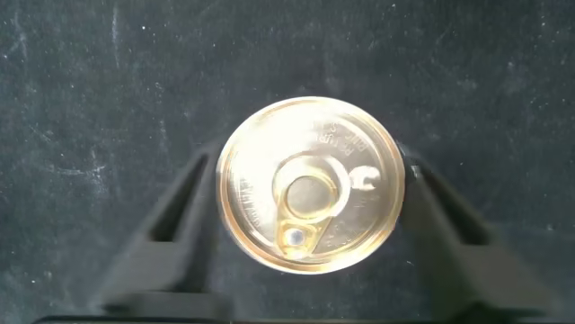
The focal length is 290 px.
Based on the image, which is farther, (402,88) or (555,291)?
(555,291)

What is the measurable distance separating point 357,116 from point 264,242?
5.9cm

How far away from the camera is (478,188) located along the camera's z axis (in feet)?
0.446

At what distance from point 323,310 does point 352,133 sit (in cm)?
10.0

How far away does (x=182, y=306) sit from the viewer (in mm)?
62

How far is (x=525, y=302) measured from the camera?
0.064 metres

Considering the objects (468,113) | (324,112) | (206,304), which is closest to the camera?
(206,304)

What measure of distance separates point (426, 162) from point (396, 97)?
0.033m

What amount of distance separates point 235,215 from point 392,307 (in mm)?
101

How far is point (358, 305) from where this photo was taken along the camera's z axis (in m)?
0.152

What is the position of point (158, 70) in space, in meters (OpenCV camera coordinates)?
(-0.055, -0.041, 0.125)

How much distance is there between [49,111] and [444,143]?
179 millimetres

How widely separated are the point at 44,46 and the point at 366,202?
0.149 meters

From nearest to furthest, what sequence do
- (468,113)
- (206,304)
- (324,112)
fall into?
(206,304)
(324,112)
(468,113)

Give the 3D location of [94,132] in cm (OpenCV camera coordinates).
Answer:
(-8.7, -1.5, 13.3)

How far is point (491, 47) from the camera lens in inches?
4.75

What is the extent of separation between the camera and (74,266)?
0.151 m

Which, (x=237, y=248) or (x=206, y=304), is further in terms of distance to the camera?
(x=237, y=248)

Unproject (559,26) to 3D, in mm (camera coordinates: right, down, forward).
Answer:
(112, -56, 118)

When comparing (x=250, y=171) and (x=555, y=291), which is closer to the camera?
(x=250, y=171)

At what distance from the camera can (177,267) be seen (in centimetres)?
7.1

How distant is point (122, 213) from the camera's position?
143 mm

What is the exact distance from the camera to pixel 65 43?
12.3 centimetres
